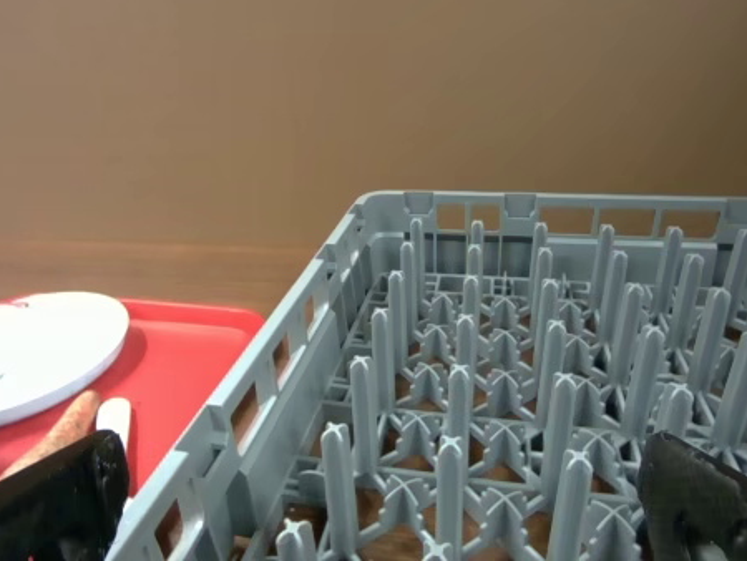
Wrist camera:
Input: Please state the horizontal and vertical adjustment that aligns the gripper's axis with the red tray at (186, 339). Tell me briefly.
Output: It's 18cm to the left and 19cm down.
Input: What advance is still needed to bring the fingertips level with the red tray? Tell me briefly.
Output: Approx. 33cm.
